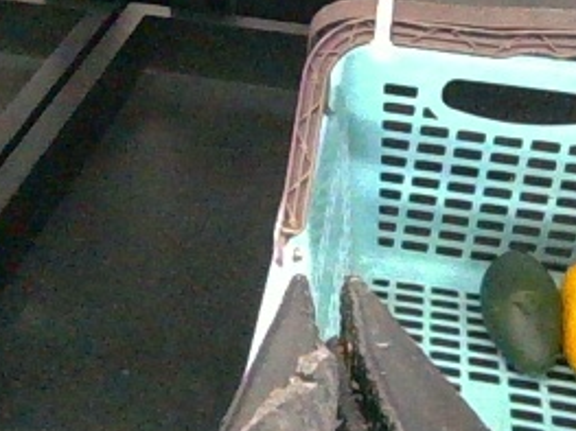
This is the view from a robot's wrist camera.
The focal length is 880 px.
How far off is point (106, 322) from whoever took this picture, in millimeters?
667 mm

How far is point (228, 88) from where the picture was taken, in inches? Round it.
37 in

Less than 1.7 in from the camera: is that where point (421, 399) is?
nope

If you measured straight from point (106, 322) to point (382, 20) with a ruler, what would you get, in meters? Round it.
0.35 m

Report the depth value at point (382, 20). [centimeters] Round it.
43 cm

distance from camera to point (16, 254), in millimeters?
702 mm

